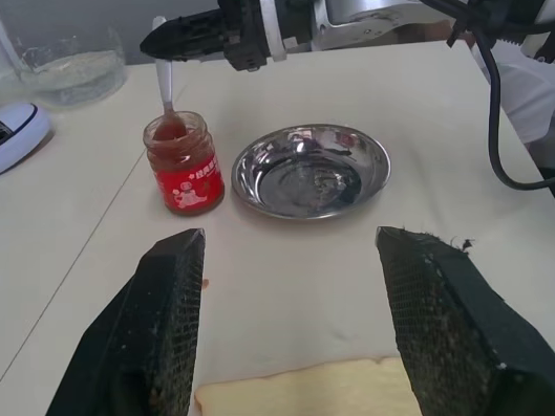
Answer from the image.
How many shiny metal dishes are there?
one
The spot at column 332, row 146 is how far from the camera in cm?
41.4
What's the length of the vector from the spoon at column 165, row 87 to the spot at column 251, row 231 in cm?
14.4
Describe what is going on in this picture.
A second robot arm reaches over a pale table toward a utensil standing in a jar of red contents, with other kitchen items nearby.
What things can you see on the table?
jar, spoon, metal dish, bread slice, clear container, white device
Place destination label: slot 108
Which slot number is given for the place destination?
slot 108
